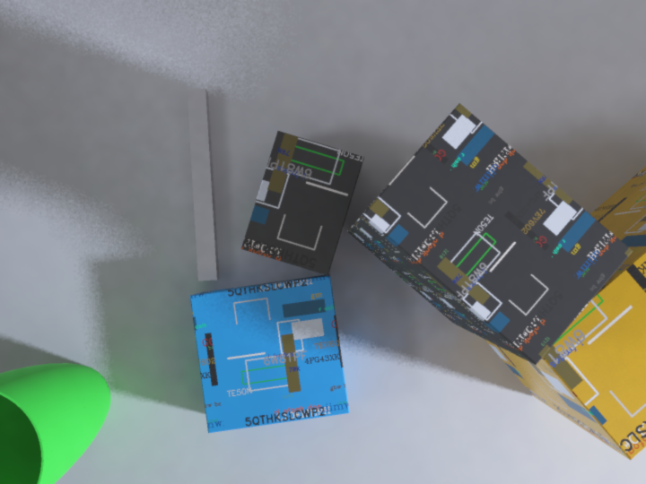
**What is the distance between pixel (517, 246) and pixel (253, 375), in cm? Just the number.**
21.8

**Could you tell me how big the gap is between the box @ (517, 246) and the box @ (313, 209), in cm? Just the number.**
0.5

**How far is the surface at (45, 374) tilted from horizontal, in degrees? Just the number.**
87

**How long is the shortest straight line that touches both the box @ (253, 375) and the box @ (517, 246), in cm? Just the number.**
3.5

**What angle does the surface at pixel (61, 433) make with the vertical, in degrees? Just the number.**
1

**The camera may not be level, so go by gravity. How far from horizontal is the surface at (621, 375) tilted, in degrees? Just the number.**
0

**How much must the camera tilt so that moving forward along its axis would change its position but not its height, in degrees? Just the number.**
88

